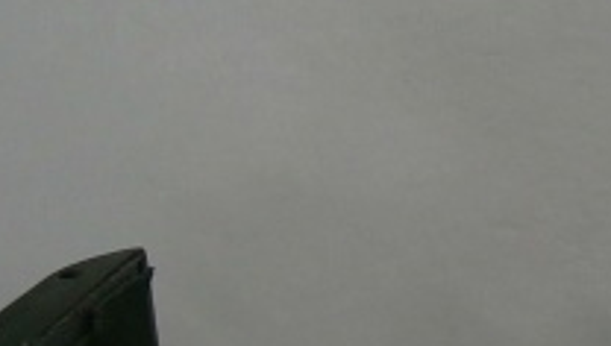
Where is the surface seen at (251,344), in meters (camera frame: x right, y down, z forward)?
(-0.012, 0.038, 0.140)

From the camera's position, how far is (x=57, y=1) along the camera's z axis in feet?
0.627

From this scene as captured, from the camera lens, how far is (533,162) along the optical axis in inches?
5.48

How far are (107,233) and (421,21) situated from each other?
0.092 meters

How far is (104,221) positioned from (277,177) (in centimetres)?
4.3

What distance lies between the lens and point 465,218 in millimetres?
139

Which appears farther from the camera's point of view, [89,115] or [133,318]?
[89,115]

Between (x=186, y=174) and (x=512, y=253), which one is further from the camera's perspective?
(x=186, y=174)

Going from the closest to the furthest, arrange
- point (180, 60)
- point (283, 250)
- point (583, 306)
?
point (583, 306)
point (283, 250)
point (180, 60)

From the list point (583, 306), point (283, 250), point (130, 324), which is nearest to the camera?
point (130, 324)

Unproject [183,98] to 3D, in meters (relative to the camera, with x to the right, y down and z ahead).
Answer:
(-0.029, -0.018, 0.169)

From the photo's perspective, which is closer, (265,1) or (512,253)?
(512,253)

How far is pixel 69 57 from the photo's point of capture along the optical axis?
0.183m

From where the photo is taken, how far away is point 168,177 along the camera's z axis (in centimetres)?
16.1

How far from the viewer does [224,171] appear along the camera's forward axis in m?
0.158

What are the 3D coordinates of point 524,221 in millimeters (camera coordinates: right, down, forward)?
(48, 10, 135)

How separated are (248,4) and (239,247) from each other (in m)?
0.066

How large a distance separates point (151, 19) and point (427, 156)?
0.084 m

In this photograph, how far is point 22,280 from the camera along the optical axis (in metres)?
0.160

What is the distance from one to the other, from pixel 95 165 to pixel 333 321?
7.3 centimetres

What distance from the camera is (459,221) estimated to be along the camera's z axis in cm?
13.9

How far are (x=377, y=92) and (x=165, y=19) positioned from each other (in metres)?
0.062

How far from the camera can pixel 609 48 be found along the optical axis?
0.476 feet
